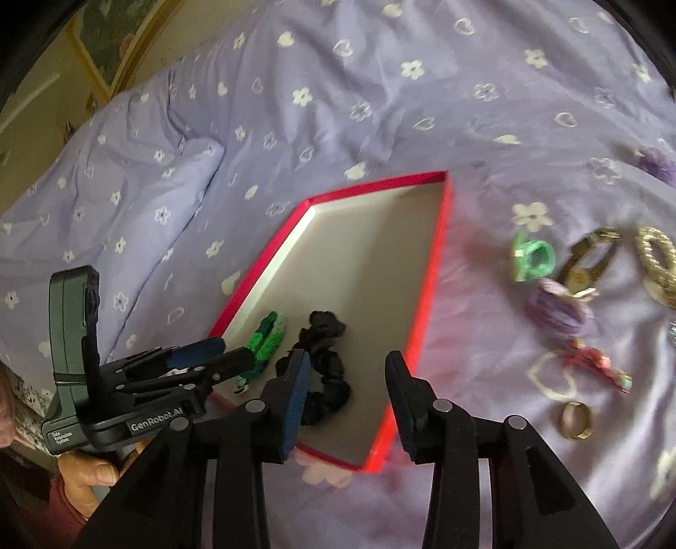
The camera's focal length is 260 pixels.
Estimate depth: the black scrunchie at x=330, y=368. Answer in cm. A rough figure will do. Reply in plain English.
18 cm, roughly.

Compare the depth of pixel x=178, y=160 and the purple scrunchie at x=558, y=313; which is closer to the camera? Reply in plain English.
The purple scrunchie at x=558, y=313 is nearer.

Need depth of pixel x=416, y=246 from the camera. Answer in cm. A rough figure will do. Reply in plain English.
23 cm.

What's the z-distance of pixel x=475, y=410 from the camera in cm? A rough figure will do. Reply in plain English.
13 cm or so.

